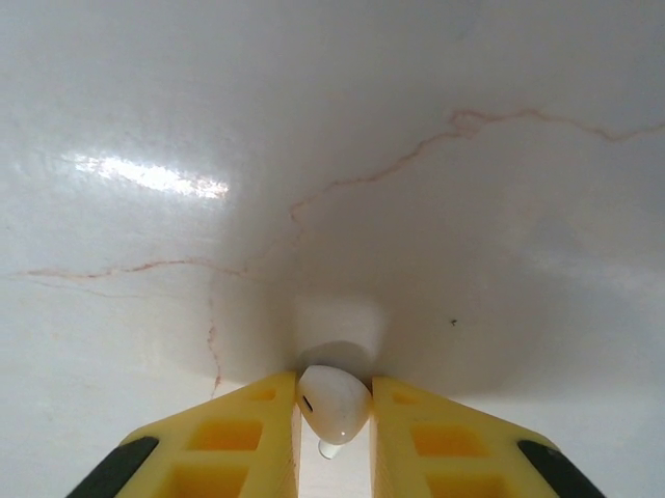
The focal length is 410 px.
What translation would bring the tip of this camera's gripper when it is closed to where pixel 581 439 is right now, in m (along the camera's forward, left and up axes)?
(0.007, -0.062, -0.014)

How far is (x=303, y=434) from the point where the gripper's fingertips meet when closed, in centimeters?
1.9

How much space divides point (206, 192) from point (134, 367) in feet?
0.172

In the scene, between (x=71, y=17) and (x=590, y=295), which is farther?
(x=590, y=295)

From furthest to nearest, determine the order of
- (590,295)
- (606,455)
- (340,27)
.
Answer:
(606,455), (590,295), (340,27)

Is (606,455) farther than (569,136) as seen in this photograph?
Yes

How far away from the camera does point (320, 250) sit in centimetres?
7.1

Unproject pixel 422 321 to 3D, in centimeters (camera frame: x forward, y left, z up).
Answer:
(7.9, -1.8, -1.4)

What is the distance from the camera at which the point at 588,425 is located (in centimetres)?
9.7

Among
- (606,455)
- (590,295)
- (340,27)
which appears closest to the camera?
(340,27)

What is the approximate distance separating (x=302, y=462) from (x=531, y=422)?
6.1cm

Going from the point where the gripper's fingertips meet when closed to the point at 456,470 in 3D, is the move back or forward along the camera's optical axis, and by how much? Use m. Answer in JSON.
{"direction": "back", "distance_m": 0.037}

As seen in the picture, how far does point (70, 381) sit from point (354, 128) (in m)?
0.092

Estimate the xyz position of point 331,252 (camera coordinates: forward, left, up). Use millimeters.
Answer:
(71, 0, -1)

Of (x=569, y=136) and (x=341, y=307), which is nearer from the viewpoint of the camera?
(x=569, y=136)

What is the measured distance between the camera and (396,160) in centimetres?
6.0

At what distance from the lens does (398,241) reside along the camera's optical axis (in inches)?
2.70

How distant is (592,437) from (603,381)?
2.3 centimetres

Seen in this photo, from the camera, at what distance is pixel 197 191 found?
2.55 inches

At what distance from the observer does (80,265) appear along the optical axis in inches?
2.96

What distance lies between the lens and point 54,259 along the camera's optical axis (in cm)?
7.5

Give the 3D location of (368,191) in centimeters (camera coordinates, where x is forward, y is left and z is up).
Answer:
(6.3, -0.6, 0.9)

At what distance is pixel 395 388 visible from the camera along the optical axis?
0.082 metres

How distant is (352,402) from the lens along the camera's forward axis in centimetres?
8.3

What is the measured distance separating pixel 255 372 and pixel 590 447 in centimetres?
8.7

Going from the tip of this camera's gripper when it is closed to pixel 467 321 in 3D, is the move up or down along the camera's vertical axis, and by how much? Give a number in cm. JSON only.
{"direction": "up", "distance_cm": 2.0}

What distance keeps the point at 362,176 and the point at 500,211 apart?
0.023m
